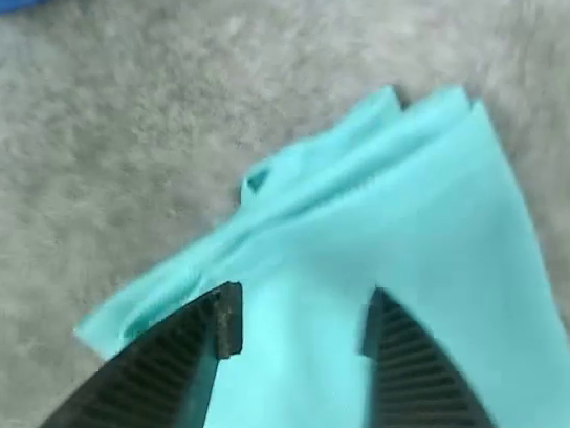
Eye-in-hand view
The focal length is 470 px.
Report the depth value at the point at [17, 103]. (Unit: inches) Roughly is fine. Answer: About 6 inches.
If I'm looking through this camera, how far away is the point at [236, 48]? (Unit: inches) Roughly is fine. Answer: About 6 inches.
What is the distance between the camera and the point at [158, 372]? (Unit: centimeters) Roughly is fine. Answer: About 10 centimeters.
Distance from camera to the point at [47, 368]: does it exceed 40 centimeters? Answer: No.
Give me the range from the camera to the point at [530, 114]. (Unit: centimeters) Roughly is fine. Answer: About 16 centimeters.
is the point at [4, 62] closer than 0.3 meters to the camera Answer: Yes.
